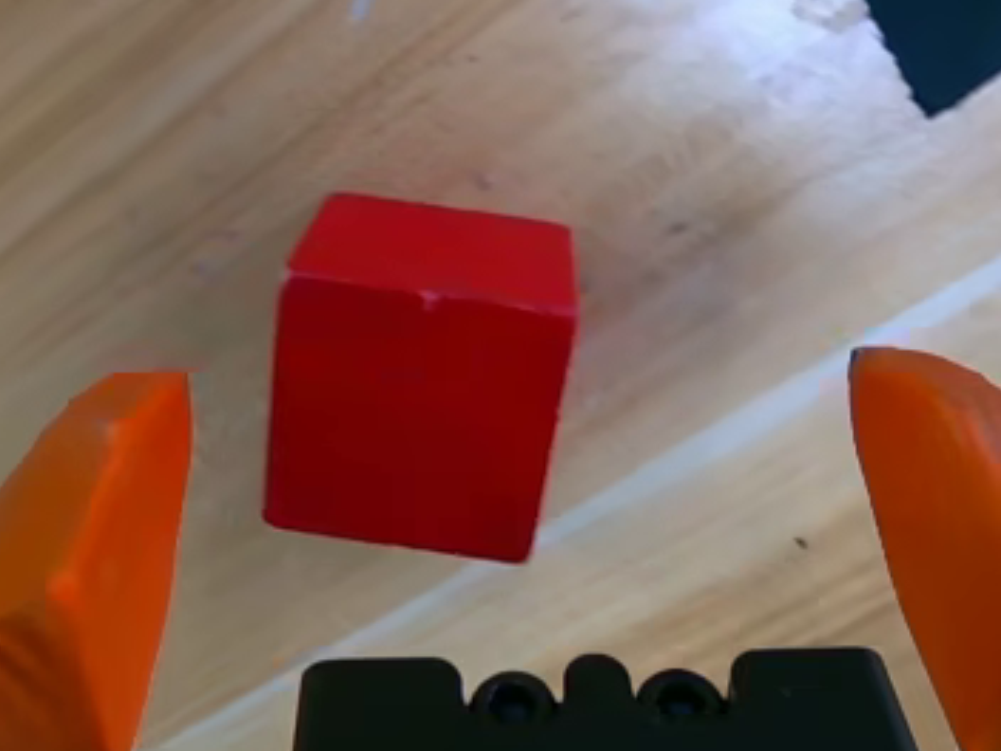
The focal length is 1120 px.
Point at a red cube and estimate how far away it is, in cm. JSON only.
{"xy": [427, 320], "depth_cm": 14.7}
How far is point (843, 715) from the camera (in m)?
0.075
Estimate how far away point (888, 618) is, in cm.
21.1
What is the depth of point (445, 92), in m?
0.177
